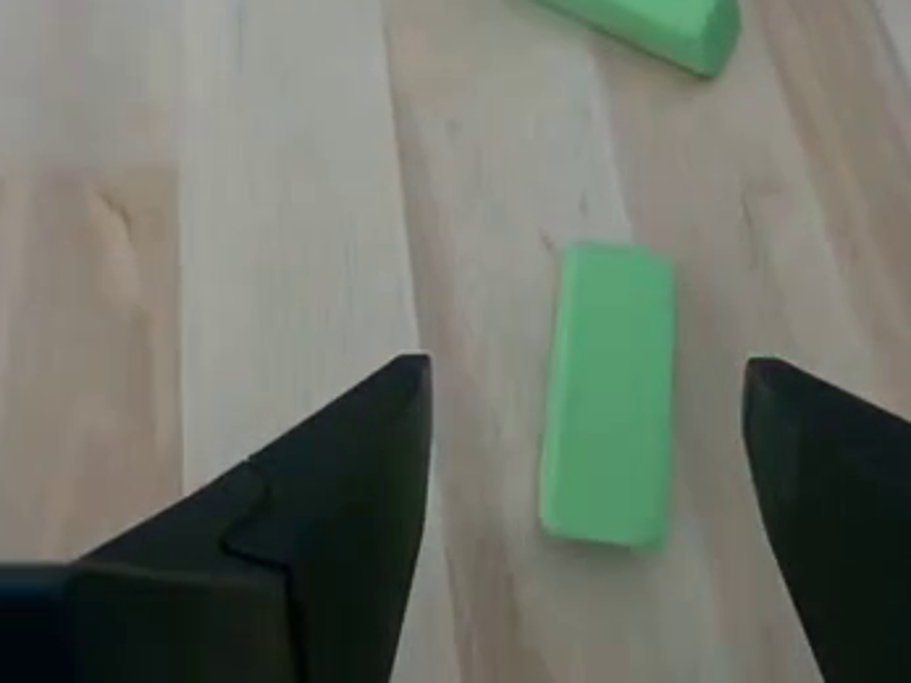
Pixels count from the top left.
Should a centred tool travel towards or away from the right side of the frame to grab the bright-green block @ x=605, y=458?
=> towards
After a top-bottom mirror of this image, would the bright-green block @ x=605, y=458 sit in the right or left half?
=> right
